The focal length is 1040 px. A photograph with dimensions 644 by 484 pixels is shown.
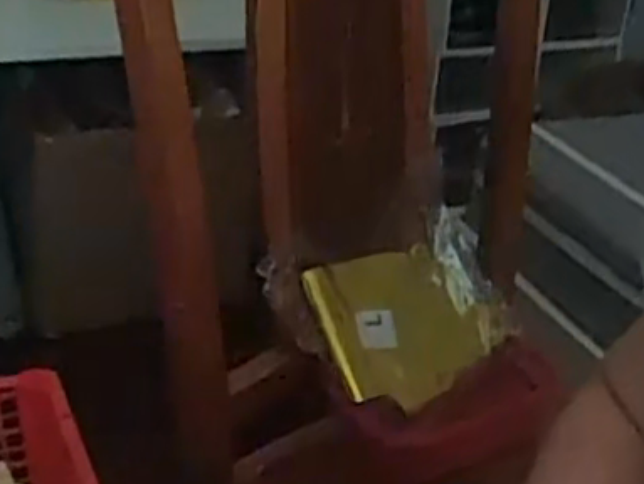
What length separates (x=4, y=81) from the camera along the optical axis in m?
1.594

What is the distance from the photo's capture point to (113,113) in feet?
5.881

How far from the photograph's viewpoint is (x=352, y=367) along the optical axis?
96.8cm

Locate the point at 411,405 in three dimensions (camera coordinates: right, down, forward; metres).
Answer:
(0.088, 0.163, 1.019)

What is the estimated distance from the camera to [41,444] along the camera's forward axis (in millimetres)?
938

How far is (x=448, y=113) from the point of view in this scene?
2.393 meters

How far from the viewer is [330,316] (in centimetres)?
95.3

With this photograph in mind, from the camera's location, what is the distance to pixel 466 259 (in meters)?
1.127

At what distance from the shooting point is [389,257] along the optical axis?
1.030 meters

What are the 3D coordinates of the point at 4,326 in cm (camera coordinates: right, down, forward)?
(-57.7, 15.7, 194.8)

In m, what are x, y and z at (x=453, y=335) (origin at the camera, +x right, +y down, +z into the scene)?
(0.137, 0.098, 1.075)

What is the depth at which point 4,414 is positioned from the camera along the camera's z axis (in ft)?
3.004
